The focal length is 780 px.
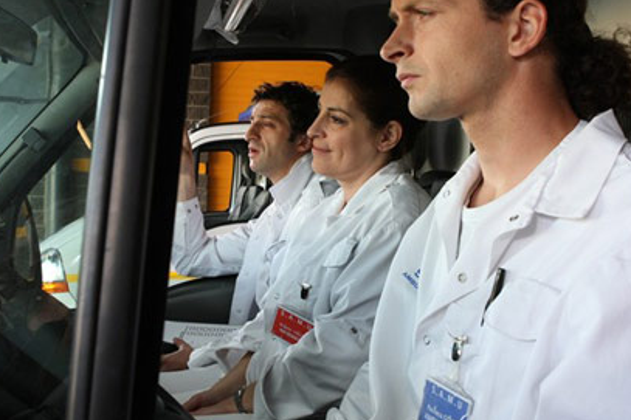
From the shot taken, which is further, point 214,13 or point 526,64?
point 214,13

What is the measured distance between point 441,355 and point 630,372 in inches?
14.9

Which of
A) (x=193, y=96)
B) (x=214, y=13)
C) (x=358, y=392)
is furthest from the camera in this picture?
(x=193, y=96)

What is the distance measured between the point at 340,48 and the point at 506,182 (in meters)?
2.11

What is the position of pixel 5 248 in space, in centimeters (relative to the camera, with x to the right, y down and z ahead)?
(-31, 4, 80)

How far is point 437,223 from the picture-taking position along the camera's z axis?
1477mm

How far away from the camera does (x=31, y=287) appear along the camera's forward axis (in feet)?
2.60

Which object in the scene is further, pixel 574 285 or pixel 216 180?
pixel 216 180

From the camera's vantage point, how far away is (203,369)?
2.38 metres

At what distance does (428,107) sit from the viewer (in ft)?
4.44

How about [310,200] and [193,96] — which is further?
[193,96]

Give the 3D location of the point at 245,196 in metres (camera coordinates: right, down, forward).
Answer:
(-0.44, -0.09, 4.96)

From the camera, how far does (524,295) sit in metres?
1.12

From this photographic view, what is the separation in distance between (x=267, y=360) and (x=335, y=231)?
46 centimetres

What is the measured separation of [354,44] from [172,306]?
132cm

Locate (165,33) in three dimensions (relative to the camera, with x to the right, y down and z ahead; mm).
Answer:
(-121, -142, 628)

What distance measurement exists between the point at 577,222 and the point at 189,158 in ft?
6.62

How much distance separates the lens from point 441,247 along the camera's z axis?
1474mm

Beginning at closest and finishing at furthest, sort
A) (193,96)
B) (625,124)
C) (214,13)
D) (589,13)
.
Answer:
(625,124)
(589,13)
(214,13)
(193,96)

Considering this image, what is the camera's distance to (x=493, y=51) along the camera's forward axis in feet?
4.33

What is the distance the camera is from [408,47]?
1373 millimetres

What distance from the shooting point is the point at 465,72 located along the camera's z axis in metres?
1.32

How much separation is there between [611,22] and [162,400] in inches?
58.4
